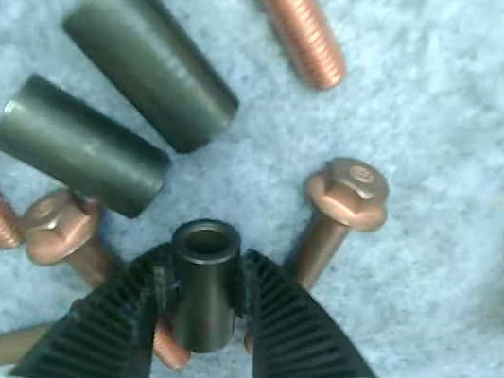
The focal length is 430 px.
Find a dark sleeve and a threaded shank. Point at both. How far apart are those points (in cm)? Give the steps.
Dark sleeve: at (206, 298), depth ~ 10.8 cm
Threaded shank: at (296, 14), depth ~ 8.0 cm
Gap across the image ~ 6.4 cm
Depth gap = 10.8 - 8.0 = 2.8 cm
Straight-line distance = sqrt(gap across the image**2 + depth gap**2) = sqrt(6.4**2 + 2.8**2) = 7.0 cm
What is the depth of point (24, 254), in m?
0.12
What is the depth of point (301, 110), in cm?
9.8
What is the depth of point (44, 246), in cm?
9.8
